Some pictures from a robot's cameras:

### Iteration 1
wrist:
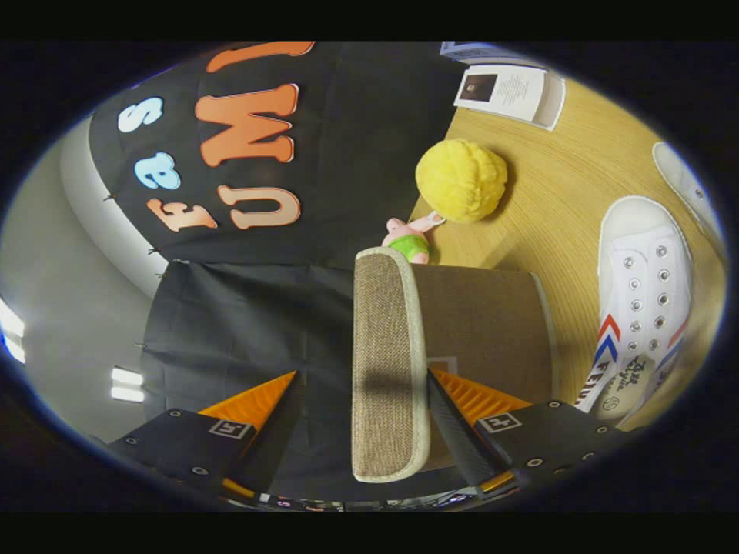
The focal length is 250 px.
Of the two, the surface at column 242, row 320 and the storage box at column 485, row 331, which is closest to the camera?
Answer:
the storage box at column 485, row 331
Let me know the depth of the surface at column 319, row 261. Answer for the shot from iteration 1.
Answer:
44.6 inches
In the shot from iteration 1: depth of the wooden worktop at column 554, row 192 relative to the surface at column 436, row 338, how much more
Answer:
1.1 inches

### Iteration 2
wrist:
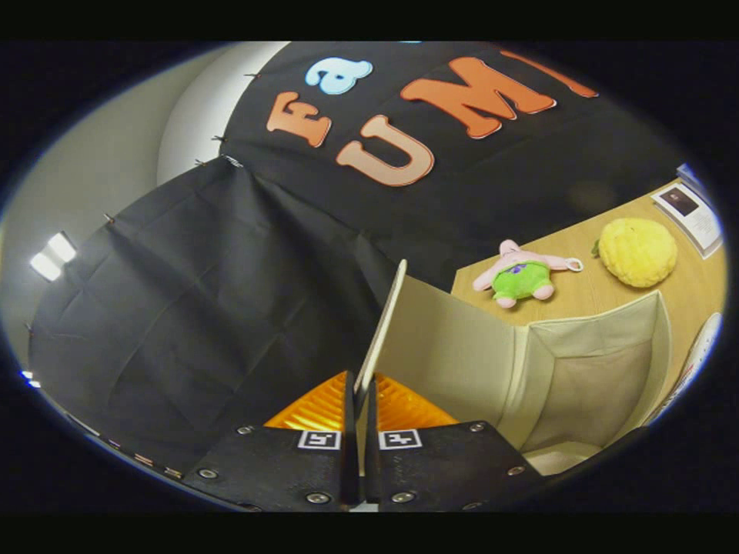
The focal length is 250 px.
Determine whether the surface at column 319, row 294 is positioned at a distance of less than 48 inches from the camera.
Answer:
yes
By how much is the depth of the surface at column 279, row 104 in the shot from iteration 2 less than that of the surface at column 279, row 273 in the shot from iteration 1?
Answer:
21.4 inches
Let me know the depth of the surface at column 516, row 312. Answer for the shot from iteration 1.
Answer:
7.6 inches
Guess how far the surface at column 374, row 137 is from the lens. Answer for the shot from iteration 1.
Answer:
23.0 inches
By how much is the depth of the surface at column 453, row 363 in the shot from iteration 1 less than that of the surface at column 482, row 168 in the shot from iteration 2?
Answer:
17.1 inches
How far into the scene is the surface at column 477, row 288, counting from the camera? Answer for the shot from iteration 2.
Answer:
21.4 inches
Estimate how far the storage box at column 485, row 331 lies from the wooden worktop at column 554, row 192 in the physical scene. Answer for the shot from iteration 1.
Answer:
7.3 inches
